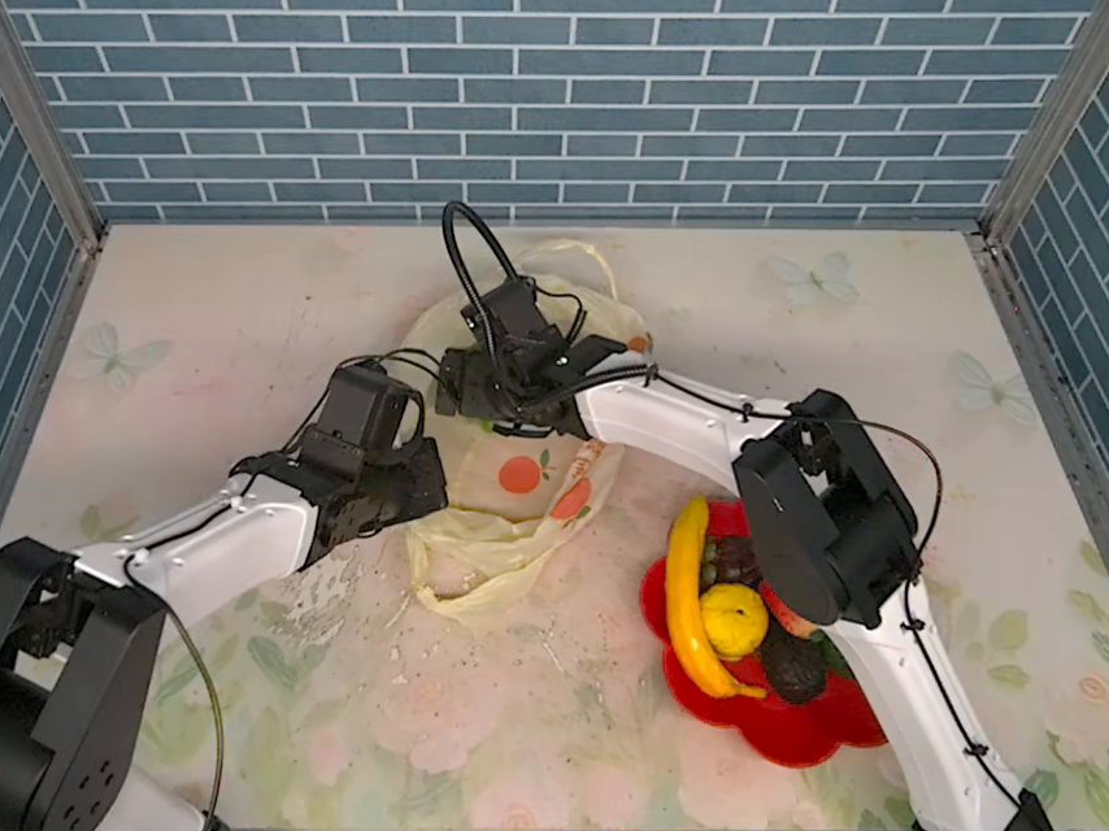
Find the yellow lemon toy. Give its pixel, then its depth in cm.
(735, 618), 84.4 cm
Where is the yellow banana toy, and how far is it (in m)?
(685, 552), 0.872 m
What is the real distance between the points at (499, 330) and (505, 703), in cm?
33.6
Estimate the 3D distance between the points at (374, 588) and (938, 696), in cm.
50.8
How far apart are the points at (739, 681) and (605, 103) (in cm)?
64.1
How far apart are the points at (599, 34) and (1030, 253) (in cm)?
63.4
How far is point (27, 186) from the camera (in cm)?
113.9
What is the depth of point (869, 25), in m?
1.050
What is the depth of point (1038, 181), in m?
1.194
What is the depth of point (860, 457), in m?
0.630
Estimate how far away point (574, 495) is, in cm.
89.2
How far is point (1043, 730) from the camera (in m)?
0.844
